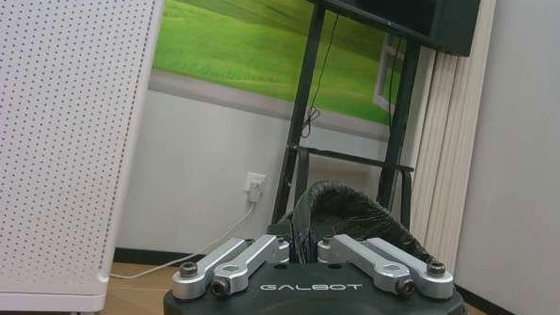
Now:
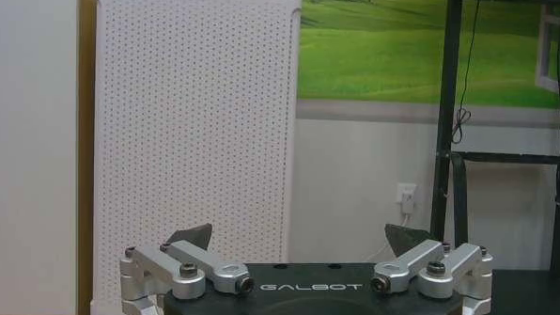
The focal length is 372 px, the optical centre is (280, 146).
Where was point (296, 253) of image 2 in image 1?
[133, 234]
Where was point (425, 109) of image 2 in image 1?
[281, 105]
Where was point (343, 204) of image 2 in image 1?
[191, 186]
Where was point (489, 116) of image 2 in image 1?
[334, 121]
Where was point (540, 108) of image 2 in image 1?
[374, 122]
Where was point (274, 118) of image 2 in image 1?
[125, 68]
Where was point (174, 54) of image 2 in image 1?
out of view
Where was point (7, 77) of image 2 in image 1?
out of view
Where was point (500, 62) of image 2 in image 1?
[348, 76]
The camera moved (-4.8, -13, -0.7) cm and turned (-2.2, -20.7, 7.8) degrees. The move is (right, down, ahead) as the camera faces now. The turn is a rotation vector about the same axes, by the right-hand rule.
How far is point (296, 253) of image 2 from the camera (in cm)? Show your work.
Same point in image 1: (133, 234)
Lens distortion: small
Without the rotation = (133, 234) rotated by (2.2, 20.7, -7.8) degrees = (286, 223)
Disparity in y = 223 − 253 = -30 px
Pixels from centre = 223 − 146 = 77 px
Depth = (focal length × move down − pixels from centre × move ahead) ÷ disparity = (372 × (-13) − 77 × (-0.7)) ÷ (-30) = (-4836 − (-53.9)) ÷ (-30) = -4782.1 ÷ (-30) = 159.4 cm
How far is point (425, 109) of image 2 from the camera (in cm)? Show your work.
Same point in image 1: (281, 105)
Lens distortion: small
Without the rotation = (281, 105) rotated by (2.2, 20.7, -7.8) degrees = (414, 78)
Disparity in y = 78 − 109 = -31 px
Pixels from centre = 78 − 146 = -68 px
Depth = (focal length × move down − pixels from centre × move ahead) ÷ disparity = (372 × (-13) − (-68) × (-0.7)) ÷ (-31) = (-4836 − 47.6) ÷ (-31) = -4883.6 ÷ (-31) = 157.5 cm
